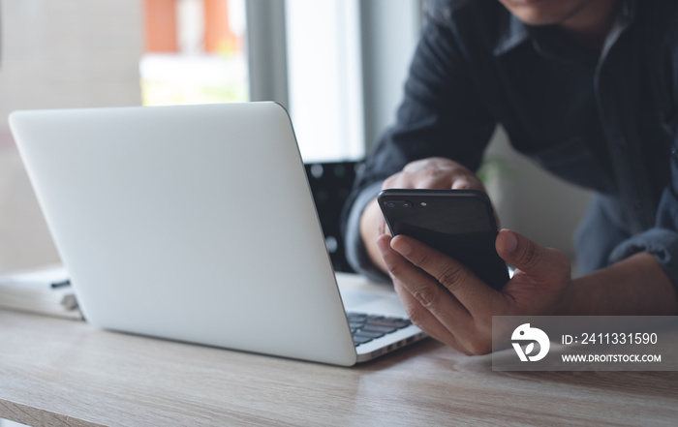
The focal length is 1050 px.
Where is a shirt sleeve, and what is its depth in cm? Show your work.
Location: (423, 124)
Endpoints: (352, 265), (464, 46)
Apparent span = √((464 - 352)² + (265 - 46)²) = 246 px
Physical span ≈ 29.5 cm
Depth = focal length · physical span / apparent span = 1050 · 29.5 / 246 = 125.9 cm
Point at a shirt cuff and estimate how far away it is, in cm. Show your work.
Location: (355, 238)
Endpoints: (360, 192), (362, 274)
Apparent span = √((362 - 360)² + (274 - 192)²) = 82 px
Physical span ≈ 9.0 cm
Depth = focal length · physical span / apparent span = 1050 · 9.0 / 82 = 115.2 cm
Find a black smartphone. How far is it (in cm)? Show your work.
Location: (449, 227)
Endpoints: (384, 190), (508, 268)
Apparent span = √((508 - 384)² + (268 - 190)²) = 146 px
Physical span ≈ 11.1 cm
Depth = focal length · physical span / apparent span = 1050 · 11.1 / 146 = 79.8 cm
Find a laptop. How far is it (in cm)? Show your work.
Location: (199, 230)
Endpoints: (10, 120), (399, 347)
Apparent span = √((399 - 10)² + (347 - 120)²) = 450 px
Physical span ≈ 37.4 cm
Depth = focal length · physical span / apparent span = 1050 · 37.4 / 450 = 87.3 cm
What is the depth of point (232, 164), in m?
0.82
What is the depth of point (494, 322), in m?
0.84
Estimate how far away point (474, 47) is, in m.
1.24
